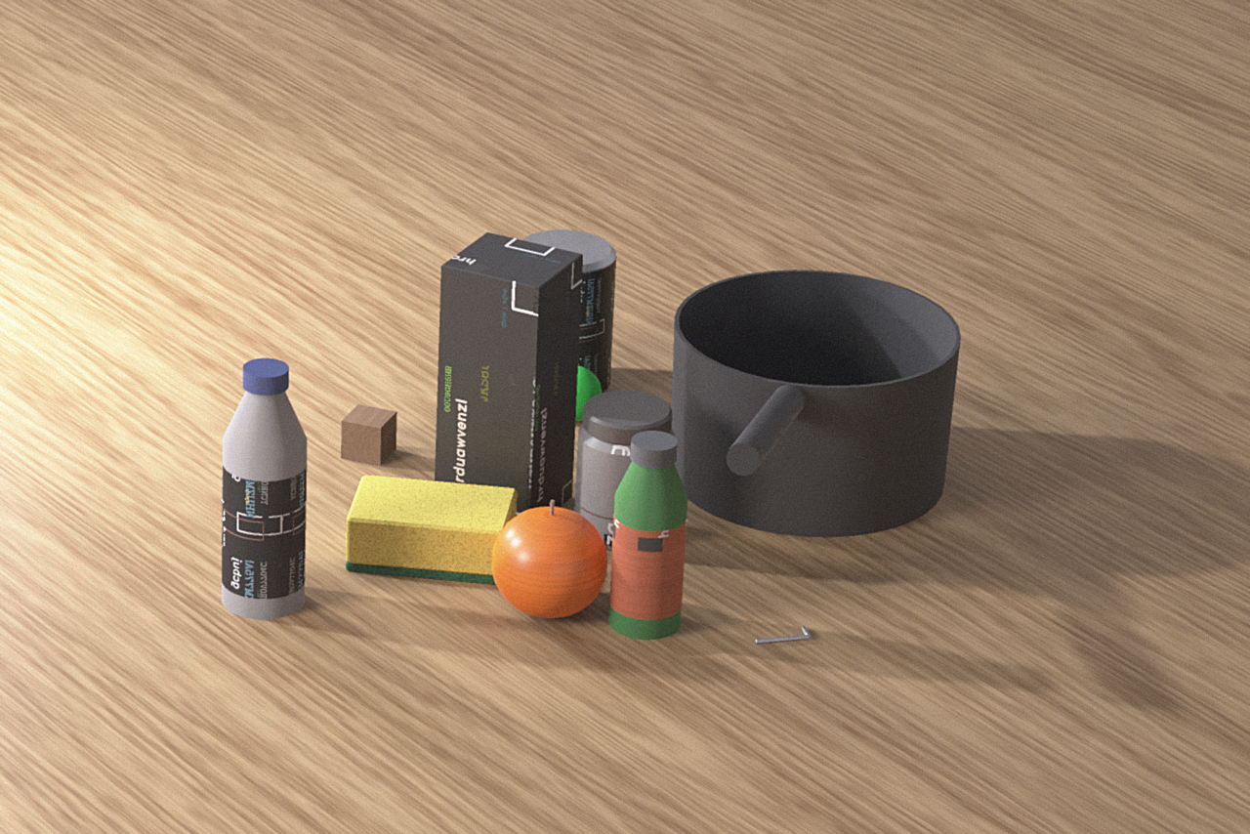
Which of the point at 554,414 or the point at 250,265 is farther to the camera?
the point at 250,265

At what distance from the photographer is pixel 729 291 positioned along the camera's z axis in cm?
321.3

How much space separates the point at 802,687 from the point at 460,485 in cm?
30.0

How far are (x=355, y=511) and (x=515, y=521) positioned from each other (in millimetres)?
121

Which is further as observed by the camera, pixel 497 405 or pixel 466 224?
pixel 466 224

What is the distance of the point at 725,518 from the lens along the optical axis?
3.120 metres

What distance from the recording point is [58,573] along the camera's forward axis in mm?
3004

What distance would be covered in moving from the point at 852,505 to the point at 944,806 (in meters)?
0.367

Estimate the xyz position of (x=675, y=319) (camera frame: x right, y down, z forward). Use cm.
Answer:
(3.5, -6.8, 314.2)

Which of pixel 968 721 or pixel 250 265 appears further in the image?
pixel 250 265

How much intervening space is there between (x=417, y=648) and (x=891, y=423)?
0.378m

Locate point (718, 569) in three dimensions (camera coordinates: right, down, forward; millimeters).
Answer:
(63, 103, 3053)

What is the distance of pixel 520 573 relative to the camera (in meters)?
2.941

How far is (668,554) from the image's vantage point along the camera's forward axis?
2934mm

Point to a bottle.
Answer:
(264, 498)

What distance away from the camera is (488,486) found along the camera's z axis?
3060mm

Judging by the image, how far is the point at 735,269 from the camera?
3.518 meters

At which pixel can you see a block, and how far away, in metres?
[368, 435], 3.166 metres

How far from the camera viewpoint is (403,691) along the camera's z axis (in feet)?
9.443
